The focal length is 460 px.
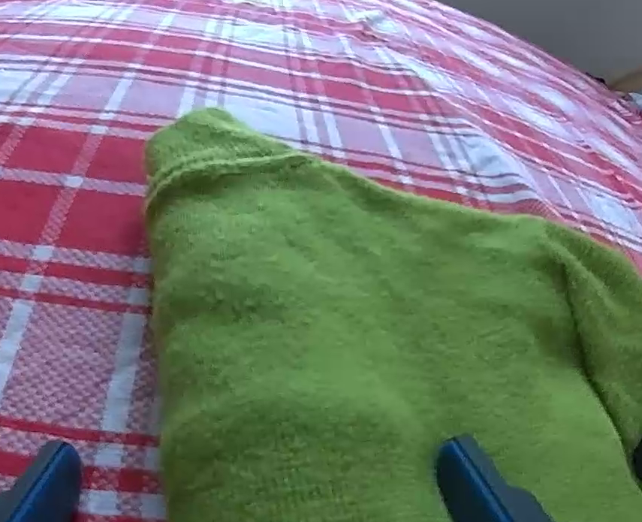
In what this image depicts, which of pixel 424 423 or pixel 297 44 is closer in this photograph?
pixel 424 423

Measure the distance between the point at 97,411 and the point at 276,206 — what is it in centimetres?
8.6

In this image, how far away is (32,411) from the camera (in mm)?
106

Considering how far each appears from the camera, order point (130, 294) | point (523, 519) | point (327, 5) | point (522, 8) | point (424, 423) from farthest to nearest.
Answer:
point (522, 8) > point (327, 5) > point (130, 294) > point (424, 423) > point (523, 519)

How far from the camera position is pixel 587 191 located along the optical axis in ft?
1.23

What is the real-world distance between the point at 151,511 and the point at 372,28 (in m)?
0.55

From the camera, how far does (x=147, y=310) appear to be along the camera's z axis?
14.4 centimetres

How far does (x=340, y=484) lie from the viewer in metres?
0.09

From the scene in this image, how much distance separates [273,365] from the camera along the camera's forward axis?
4.05 inches

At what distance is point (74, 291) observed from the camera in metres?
0.14

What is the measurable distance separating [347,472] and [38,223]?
0.14m

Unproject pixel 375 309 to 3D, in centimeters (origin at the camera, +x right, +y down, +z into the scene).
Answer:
(1.6, 1.4, 13.4)

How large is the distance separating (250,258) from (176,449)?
0.06m

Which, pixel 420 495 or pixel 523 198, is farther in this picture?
pixel 523 198

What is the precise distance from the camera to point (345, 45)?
0.42 meters

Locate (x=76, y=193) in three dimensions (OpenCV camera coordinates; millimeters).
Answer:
(-99, -30, 170)

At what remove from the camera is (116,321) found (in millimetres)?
137

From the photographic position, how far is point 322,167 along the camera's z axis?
174 mm

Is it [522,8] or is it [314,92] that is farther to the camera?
[522,8]

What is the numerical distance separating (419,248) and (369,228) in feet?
0.07

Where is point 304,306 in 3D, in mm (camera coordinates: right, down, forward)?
(-4, 12, 120)

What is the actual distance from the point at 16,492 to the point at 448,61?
581 millimetres

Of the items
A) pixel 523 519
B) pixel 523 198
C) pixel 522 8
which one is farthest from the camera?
pixel 522 8
